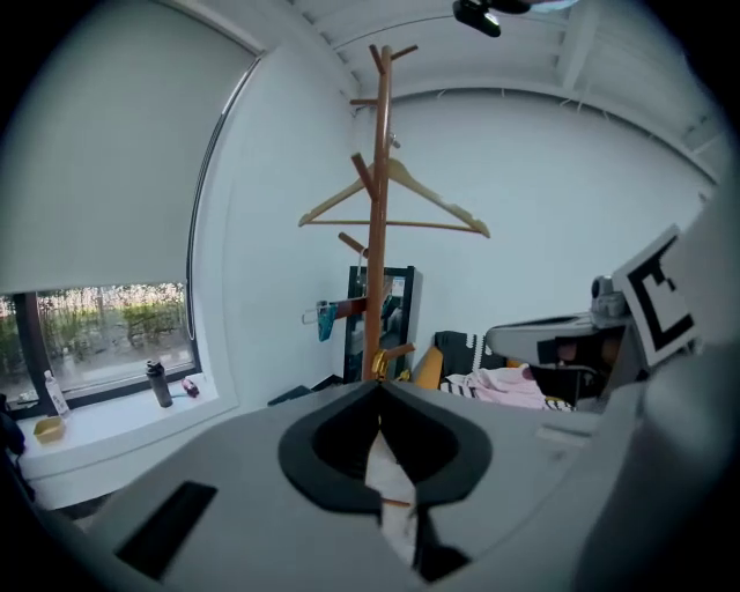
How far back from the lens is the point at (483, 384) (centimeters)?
87.1
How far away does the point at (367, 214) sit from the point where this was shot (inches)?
53.0
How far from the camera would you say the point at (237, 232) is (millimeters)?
679
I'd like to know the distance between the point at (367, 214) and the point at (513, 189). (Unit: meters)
1.110
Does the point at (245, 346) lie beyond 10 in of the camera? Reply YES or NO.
YES
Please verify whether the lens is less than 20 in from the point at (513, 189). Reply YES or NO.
NO
